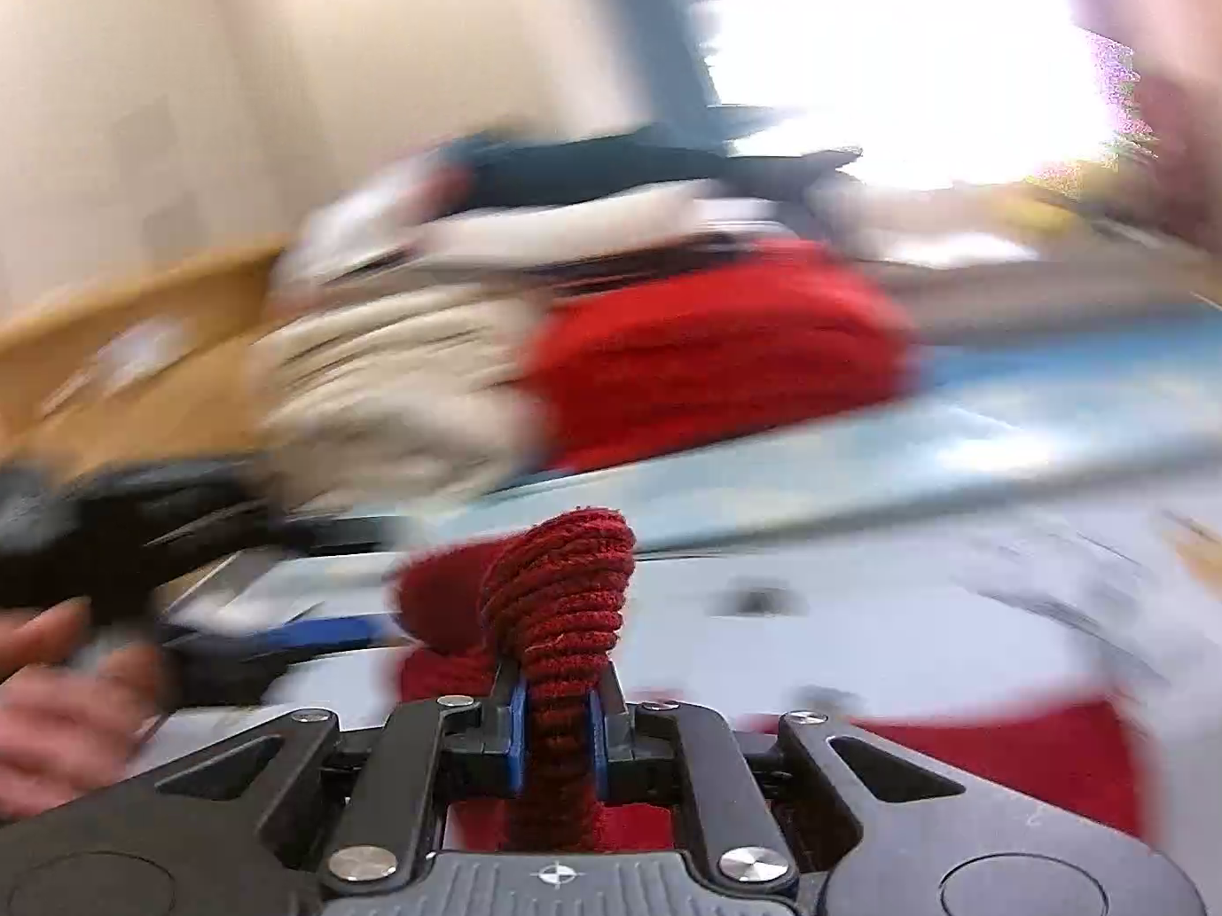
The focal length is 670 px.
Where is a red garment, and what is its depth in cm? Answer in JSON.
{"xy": [775, 338], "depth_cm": 87.4}
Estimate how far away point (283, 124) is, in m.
1.574
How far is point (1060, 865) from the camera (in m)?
0.048
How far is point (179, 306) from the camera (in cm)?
124.3
